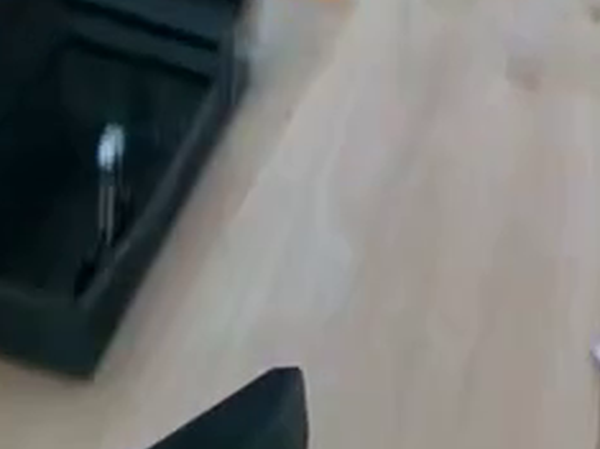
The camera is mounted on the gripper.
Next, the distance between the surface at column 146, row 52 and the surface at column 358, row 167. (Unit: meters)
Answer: The distance is about 0.087m.
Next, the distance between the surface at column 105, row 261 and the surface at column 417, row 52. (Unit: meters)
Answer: The distance is about 0.184m.
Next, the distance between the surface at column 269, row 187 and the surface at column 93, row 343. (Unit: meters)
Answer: The distance is about 0.090m.
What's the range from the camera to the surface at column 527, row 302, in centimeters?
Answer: The camera is 28.4cm from the surface at column 527, row 302.
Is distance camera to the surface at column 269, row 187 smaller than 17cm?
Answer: no
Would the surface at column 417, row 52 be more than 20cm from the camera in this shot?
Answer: yes
